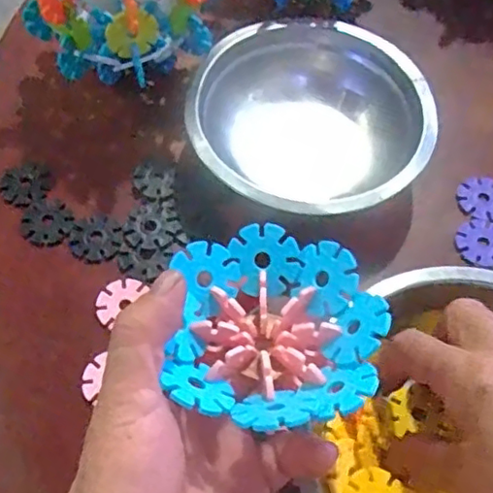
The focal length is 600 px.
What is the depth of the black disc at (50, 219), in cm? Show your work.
Edge pixels: (20, 222), (73, 222)
Physical size: about 3.2 cm
Size in the image = 73 - 20 = 53 px
Depth = focal length * physical size / size in the image = 600 * 3.2 / 53 = 36.2 cm
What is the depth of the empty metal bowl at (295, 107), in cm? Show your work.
Edge pixels: (184, 118), (438, 118)
Physical size: about 15.9 cm
Size in the image = 438 - 184 = 254 px
Depth = focal length * physical size / size in the image = 600 * 15.9 / 254 = 37.6 cm
